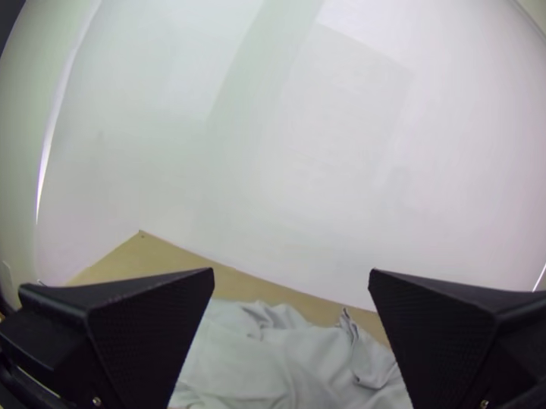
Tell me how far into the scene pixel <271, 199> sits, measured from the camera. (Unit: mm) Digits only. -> 557
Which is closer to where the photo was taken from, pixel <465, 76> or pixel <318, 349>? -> pixel <318, 349>
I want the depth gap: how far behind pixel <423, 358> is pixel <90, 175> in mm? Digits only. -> 479
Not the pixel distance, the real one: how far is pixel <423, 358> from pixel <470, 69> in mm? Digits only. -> 758
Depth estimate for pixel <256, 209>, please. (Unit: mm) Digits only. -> 561
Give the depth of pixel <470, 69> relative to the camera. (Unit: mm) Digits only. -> 480
